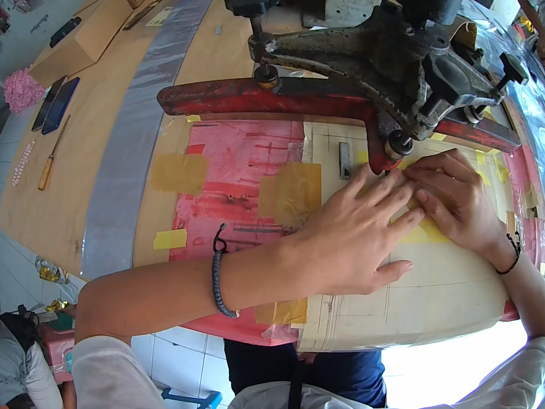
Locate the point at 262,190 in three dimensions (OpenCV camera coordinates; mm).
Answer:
(-11, -15, 259)

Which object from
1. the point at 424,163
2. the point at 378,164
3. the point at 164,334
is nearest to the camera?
the point at 378,164

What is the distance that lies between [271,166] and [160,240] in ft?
0.502

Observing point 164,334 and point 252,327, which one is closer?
point 252,327

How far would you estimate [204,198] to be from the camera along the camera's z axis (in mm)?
257

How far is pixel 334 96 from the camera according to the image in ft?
0.676

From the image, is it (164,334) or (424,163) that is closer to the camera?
(424,163)

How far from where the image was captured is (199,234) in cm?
24.6

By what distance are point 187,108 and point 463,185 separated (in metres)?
0.313

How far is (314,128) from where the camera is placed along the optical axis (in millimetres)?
276

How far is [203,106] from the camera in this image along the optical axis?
9.32 inches

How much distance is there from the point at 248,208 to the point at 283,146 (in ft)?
0.274

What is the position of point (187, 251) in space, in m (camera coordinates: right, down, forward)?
(-0.091, 0.051, 0.242)

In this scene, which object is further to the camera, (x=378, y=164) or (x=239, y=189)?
(x=239, y=189)

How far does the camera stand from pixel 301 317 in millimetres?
218

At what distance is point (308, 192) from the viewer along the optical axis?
25.1 cm

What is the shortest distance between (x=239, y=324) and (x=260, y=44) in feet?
0.843

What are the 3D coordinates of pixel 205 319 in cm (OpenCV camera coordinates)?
(-7.0, 12.3, 22.5)

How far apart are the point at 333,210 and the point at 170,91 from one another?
0.708 ft

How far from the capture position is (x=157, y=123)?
0.967ft

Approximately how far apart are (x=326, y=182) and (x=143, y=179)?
22.3 cm

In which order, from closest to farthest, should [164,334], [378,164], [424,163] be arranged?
[378,164] → [424,163] → [164,334]

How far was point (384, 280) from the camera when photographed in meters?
0.201
